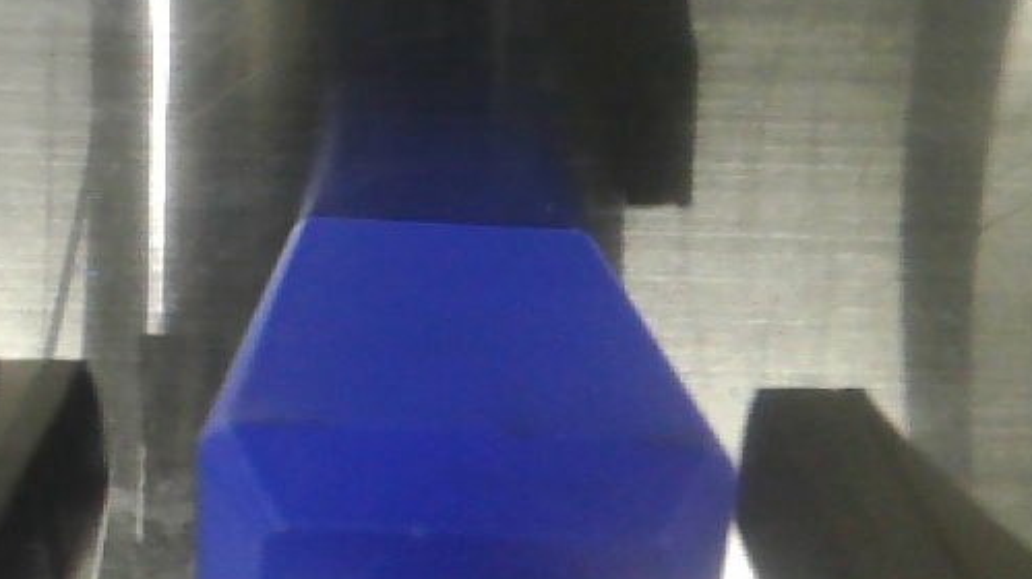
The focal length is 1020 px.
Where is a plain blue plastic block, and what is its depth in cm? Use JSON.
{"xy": [470, 484], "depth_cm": 8.4}
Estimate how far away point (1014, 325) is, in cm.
15.5
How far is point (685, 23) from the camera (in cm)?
14.3
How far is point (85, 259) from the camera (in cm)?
15.1
